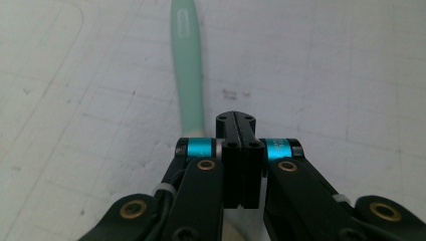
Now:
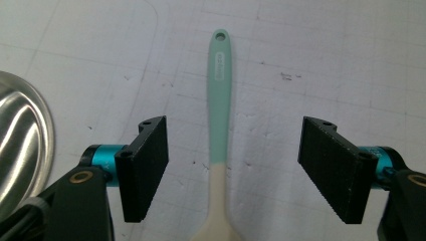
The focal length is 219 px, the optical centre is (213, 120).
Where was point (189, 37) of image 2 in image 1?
[114, 44]
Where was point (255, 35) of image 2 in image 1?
[196, 43]
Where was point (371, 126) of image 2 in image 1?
[348, 168]
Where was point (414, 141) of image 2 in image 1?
[416, 194]
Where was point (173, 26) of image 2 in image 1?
[98, 32]
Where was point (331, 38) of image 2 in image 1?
[293, 48]
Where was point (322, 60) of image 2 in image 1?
[279, 75]
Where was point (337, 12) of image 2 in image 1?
[302, 18]
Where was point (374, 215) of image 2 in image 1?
out of view
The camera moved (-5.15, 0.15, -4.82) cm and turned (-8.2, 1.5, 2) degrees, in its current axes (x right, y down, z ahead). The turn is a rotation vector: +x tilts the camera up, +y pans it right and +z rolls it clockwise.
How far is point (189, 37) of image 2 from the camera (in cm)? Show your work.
Match in image 1: (114, 44)
Lens distortion: small
With the camera's turn undone = (114, 44) rotated by (8.2, -1.5, -2) degrees = (97, 9)
Shift in x = 97 - 189 = -92 px
Pixels from centre = 97 - 213 = -116 px
Depth = (focal length · move right - pixels from centre · move ahead) / shift = (219 · (-5.15) - (-116) · (-4.82)) / (-92) = (-1127.85 - 559.12) / (-92) = -1686.97 / (-92) = 18.3 cm
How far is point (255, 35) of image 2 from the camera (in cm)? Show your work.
Match in image 1: (196, 43)
Lens distortion: small
With the camera's turn undone = (196, 43) rotated by (8.2, -1.5, -2) degrees = (186, 6)
Shift in x = 186 - 255 = -69 px
Pixels from centre = 186 - 213 = -27 px
Depth = (focal length · move right - pixels from centre · move ahead) / shift = (219 · (-5.15) - (-27) · (-4.82)) / (-69) = (-1127.85 - 130.14) / (-69) = -1257.99 / (-69) = 18.2 cm
